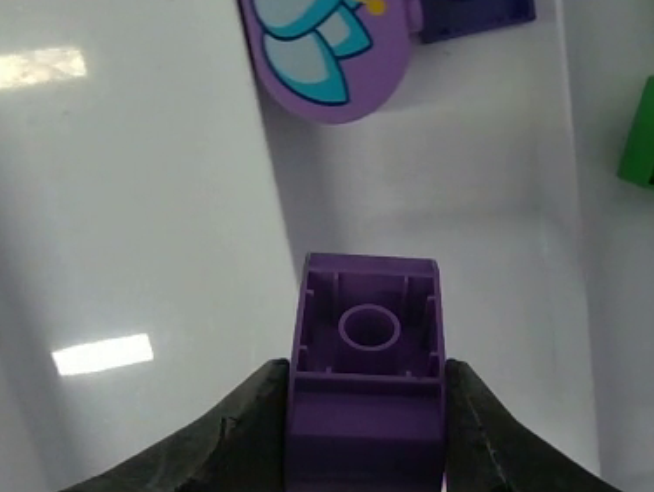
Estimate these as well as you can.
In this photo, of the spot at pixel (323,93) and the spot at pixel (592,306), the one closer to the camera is the spot at pixel (323,93).
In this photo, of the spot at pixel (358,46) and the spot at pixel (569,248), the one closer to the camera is the spot at pixel (358,46).
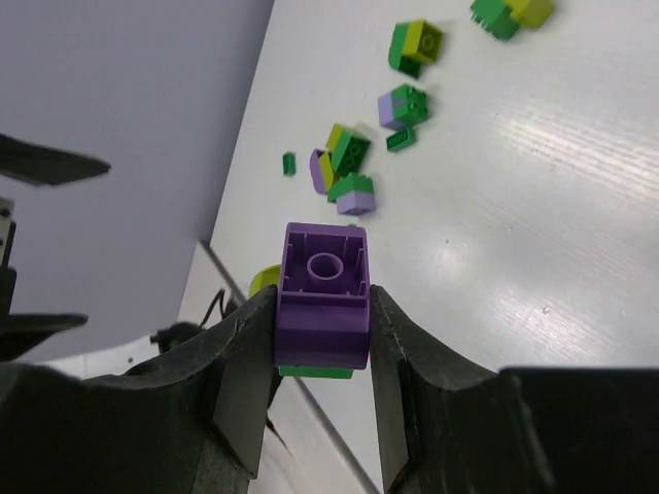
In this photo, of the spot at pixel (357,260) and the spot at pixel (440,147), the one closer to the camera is the spot at pixel (357,260).
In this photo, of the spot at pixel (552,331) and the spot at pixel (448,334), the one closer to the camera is the spot at pixel (552,331).
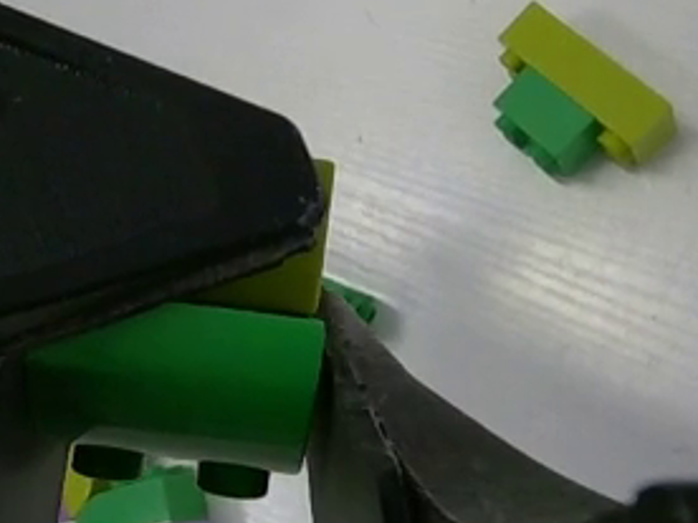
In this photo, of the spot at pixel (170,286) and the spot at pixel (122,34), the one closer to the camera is the spot at pixel (170,286).
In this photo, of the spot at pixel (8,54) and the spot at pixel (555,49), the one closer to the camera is the spot at pixel (8,54).
